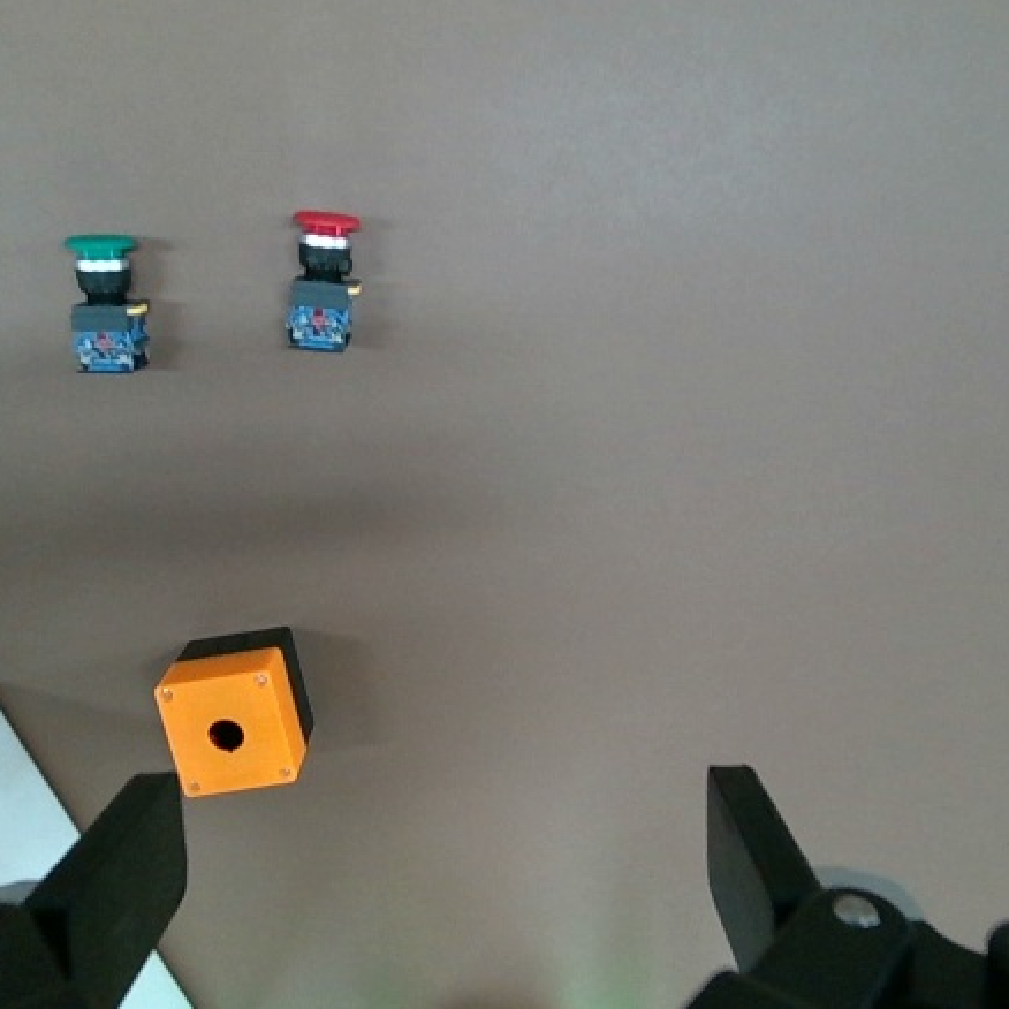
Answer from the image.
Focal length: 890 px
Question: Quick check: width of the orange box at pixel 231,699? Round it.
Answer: Roughly 9 centimeters.

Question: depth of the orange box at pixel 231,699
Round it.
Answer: Estimated at 54 centimeters.

